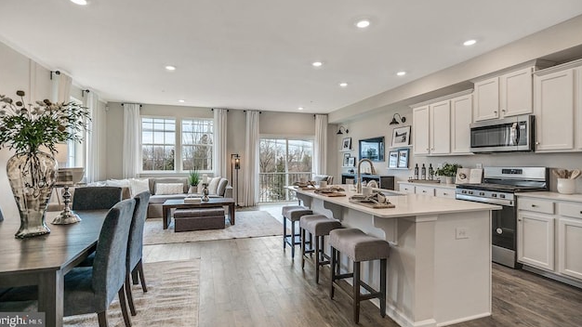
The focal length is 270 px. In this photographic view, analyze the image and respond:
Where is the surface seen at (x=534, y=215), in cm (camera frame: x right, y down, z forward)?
(271, 58, 308)

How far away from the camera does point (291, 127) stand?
8387 millimetres

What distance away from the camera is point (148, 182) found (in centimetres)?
664

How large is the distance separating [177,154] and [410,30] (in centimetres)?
640

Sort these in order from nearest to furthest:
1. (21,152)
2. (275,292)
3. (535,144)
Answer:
1. (21,152)
2. (275,292)
3. (535,144)

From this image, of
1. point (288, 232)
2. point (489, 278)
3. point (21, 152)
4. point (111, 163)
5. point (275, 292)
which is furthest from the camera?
point (111, 163)

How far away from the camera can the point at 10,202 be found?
3676mm

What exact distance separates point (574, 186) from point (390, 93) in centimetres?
326

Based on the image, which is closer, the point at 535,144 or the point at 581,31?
the point at 581,31

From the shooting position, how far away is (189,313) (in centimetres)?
230

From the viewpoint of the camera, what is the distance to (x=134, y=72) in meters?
4.61

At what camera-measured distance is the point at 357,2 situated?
255 centimetres

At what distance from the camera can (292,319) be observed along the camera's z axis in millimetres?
2241

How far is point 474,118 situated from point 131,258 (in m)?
4.61

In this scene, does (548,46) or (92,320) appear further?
(548,46)

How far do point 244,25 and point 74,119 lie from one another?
189 centimetres

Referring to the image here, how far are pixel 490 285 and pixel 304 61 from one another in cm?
343

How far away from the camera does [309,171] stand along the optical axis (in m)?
8.66

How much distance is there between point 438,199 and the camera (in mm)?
2716

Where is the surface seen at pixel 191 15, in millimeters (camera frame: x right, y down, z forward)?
(-1021, -1515, 2785)

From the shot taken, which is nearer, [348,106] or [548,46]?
[548,46]

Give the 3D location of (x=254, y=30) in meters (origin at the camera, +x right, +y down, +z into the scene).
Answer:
(-0.42, -1.52, 3.11)

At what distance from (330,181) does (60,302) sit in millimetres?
3738
